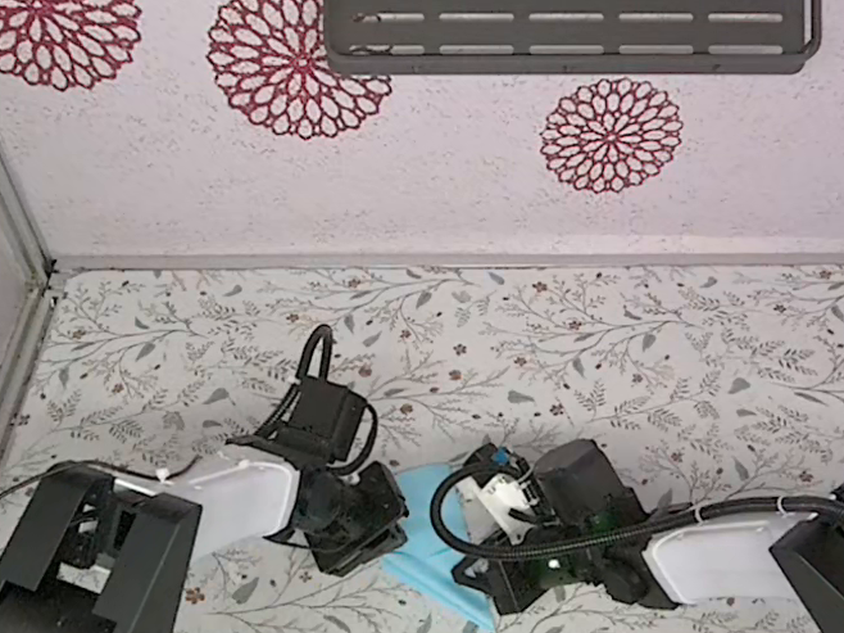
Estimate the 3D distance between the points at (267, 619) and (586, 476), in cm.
36.0
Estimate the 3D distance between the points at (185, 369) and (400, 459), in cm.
28.9
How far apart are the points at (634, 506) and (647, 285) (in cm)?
47.7
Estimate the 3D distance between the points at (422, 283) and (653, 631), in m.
0.522
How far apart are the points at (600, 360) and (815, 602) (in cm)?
60.5
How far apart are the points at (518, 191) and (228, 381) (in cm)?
43.4
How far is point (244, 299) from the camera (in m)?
1.206
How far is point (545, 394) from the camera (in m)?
1.112
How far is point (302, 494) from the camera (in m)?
0.735
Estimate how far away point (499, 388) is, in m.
1.115
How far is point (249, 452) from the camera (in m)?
0.734
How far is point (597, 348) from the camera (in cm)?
115.5
